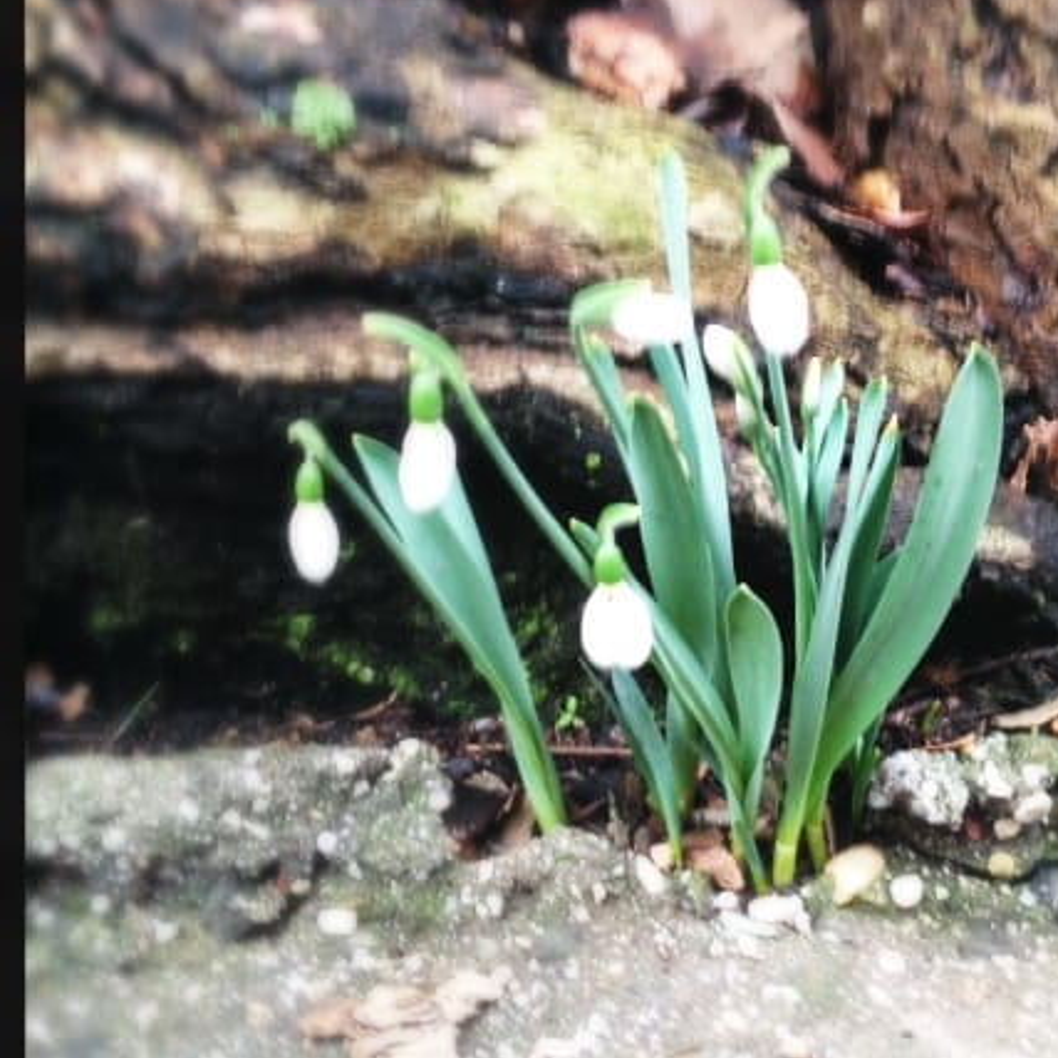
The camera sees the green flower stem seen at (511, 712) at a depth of 40.7 centimetres.
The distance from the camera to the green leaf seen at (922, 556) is 39.2 centimetres.
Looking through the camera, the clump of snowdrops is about 38.8 centimetres away.
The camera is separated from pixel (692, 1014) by 39.7 centimetres.
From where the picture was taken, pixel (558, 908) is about 41.1 centimetres away.
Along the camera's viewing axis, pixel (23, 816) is 39.4 centimetres out.
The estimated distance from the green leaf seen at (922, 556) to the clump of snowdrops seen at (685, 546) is 4.4 centimetres.
